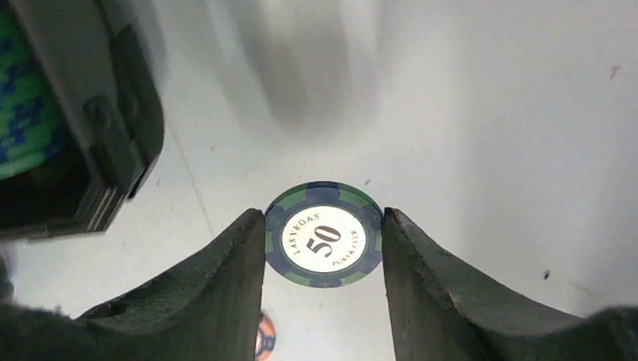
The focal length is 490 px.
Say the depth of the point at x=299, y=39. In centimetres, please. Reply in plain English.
Maybe 15.8 cm.

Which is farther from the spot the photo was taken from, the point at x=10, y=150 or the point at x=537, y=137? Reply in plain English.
It would be the point at x=537, y=137.

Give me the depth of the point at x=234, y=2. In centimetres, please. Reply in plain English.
Around 15.4 cm.

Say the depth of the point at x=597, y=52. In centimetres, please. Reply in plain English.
The point at x=597, y=52 sits about 15.4 cm away.

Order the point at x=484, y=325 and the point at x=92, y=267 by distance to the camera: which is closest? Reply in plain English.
The point at x=484, y=325.

